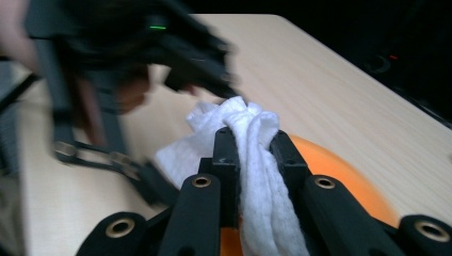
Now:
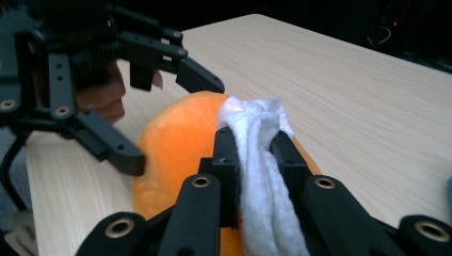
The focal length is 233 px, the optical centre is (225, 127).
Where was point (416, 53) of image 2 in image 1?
[405, 90]
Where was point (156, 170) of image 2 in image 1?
hidden
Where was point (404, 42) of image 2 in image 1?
[398, 77]
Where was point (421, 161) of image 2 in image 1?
[416, 209]
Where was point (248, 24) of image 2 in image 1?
[270, 25]
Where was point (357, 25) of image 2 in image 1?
[361, 48]
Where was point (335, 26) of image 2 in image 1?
[341, 44]
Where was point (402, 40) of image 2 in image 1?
[397, 74]
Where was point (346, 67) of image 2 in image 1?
[359, 97]
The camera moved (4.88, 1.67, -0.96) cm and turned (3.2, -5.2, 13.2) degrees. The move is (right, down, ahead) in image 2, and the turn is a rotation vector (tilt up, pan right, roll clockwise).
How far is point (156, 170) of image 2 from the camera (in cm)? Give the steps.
Same point in image 1: hidden, so can't triangulate
Depth by eye ≈ 10.6 cm
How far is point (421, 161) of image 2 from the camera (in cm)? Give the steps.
Same point in image 1: (416, 209)
Lens distortion: small
Without the rotation = (416, 209) rotated by (-3.2, 5.2, -13.2) degrees = (475, 178)
Disparity in x = 475 - 421 = 54 px
Pixels from centre = 475 - 225 = 250 px
Depth = (focal length · move right - pixels from centre · move ahead) / disparity = (233 · 4.88 - 250 · (-0.96)) / 54 = (1137.04 - (-240)) / 54 = 1377.04 / 54 = 25.5 cm
